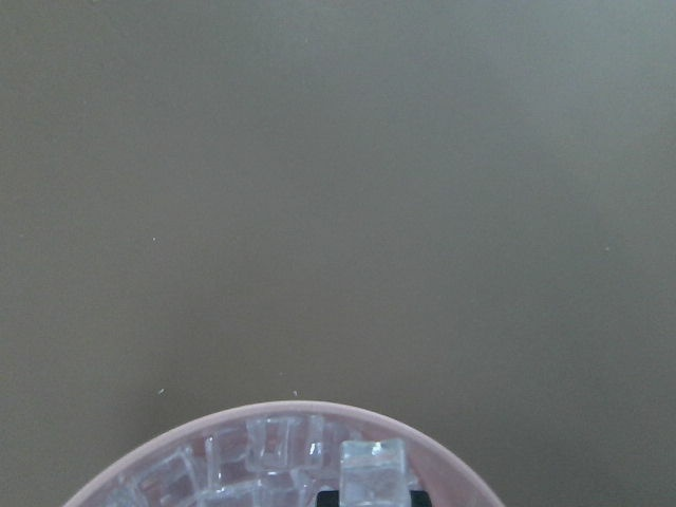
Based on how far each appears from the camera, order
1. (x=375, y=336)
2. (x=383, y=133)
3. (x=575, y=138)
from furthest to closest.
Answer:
(x=575, y=138) > (x=383, y=133) > (x=375, y=336)

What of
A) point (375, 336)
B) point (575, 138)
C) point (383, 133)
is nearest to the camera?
point (375, 336)

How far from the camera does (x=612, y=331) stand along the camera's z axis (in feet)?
0.984

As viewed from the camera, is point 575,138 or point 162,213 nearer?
point 162,213

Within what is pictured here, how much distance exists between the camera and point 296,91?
29.3 cm

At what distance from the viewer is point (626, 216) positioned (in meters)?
0.317

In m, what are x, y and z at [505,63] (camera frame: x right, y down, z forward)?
(0.109, -0.126, 0.322)

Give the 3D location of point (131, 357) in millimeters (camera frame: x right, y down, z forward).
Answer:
(-105, 51, 250)

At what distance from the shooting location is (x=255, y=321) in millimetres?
264

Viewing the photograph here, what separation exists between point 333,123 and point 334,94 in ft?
0.061

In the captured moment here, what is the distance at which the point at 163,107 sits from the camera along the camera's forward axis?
0.907ft

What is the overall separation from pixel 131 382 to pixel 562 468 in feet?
0.790

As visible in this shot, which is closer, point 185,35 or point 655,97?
point 185,35

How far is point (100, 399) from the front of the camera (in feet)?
0.799

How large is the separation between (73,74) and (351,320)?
205mm

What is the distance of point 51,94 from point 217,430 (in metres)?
0.211

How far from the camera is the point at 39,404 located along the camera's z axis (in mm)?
238

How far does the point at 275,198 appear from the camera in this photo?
27.8cm

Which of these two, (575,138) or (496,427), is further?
(575,138)

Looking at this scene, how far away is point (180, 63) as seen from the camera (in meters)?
0.283

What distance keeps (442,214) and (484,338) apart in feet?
0.251

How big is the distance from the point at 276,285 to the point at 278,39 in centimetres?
15.0

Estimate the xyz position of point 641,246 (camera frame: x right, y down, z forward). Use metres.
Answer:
(0.195, -0.006, 0.315)
